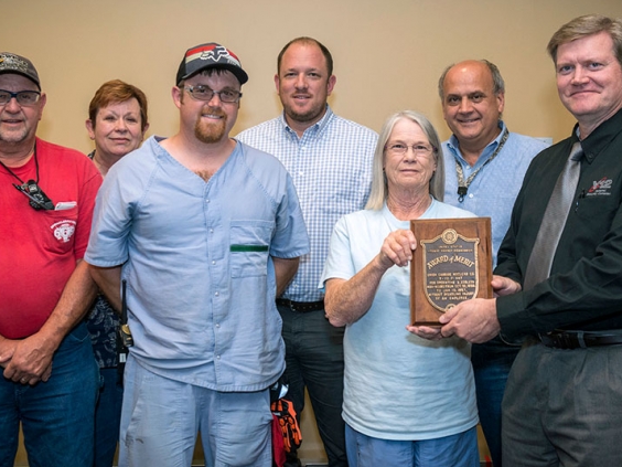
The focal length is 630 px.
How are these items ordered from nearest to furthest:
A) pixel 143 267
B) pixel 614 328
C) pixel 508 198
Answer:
1. pixel 614 328
2. pixel 143 267
3. pixel 508 198

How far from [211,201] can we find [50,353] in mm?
867

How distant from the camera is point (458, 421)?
2.18 metres

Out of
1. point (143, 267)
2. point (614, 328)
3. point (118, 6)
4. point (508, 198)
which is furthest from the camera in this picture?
point (118, 6)

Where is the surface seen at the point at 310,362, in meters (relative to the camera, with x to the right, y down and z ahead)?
(0.00, 0.60, 2.94)

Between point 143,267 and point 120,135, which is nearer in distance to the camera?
point 143,267

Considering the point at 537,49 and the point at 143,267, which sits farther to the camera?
the point at 537,49

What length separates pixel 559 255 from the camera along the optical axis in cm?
203

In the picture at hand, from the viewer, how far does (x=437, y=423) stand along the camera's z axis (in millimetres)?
2144

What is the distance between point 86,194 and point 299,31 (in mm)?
1978

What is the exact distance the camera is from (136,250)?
233 centimetres

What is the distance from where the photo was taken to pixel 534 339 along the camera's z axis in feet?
6.94

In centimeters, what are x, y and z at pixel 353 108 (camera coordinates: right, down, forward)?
(27, -80, 406)

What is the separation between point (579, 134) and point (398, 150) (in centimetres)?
62

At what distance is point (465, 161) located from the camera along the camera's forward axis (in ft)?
9.82

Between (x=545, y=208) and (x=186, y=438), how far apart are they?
4.90ft

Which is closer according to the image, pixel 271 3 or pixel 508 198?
pixel 508 198

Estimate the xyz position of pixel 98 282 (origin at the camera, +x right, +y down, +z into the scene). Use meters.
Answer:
(-0.82, 0.19, 2.44)

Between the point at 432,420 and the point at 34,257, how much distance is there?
1596 mm

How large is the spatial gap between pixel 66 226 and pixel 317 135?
1276mm

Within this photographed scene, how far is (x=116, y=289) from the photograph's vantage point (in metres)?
2.43

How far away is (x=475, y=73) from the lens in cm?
302

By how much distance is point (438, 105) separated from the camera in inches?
160
